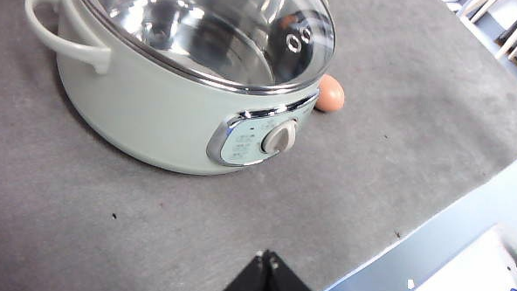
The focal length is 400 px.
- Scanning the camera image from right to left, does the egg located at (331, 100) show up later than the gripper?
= no
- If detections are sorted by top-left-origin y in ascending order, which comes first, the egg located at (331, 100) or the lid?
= the lid
